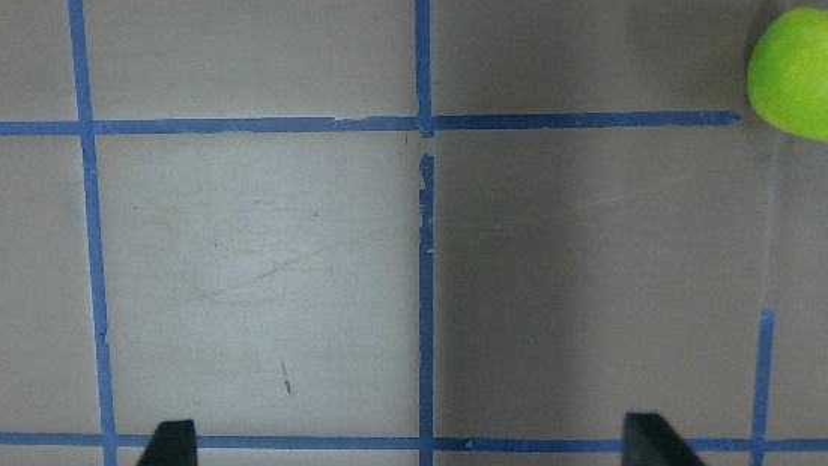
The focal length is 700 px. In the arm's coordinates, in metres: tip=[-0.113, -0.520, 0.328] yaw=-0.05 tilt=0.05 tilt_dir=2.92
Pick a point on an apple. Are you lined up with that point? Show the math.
Apple: at (789, 57)
Going straight down, the gripper lands at: (394, 213)
Gap right in the image ≈ 0.235 m
Gap up in the image ≈ 0.099 m
Image right, in the arm's axes = (cos(yaw), sin(yaw)) = (cos(-0.05), sin(-0.05)) = (0.999, -0.050)
Image up, in the arm's axes = (-sin(yaw), cos(yaw)) = (0.050, 0.999)
Move = gap right × image right + gap up × image up = 0.235 × (0.999, -0.050) + 0.099 × (0.050, 0.999) = (0.240, 0.087) m
Goal = tip + move = (-0.113, -0.520) + (0.240, 0.087) = (0.127, -0.433) m
Distance to move = √(0.240² + 0.087²) = 0.255 m
Lined up (within 0.02 m)? 0.255 ≥ 0.02, so no
